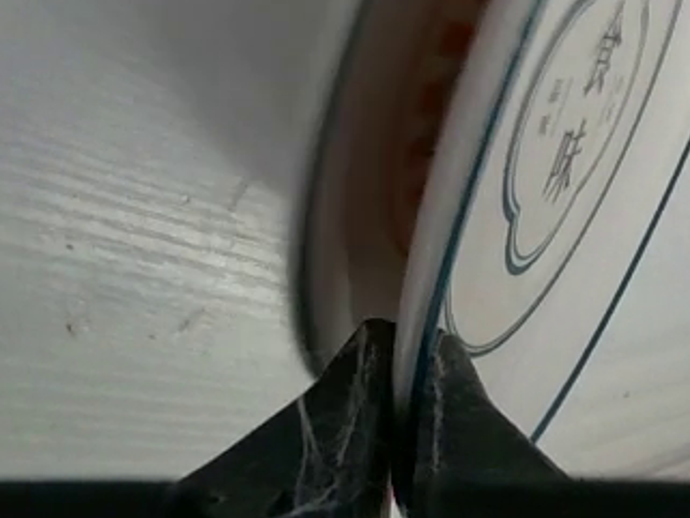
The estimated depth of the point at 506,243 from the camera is 21.8 cm.
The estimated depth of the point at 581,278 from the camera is 26.2 cm.
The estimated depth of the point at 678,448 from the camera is 39.1 cm.
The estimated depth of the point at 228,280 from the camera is 20.7 cm.
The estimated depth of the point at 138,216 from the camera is 18.6 cm.
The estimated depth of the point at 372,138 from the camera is 19.7 cm.
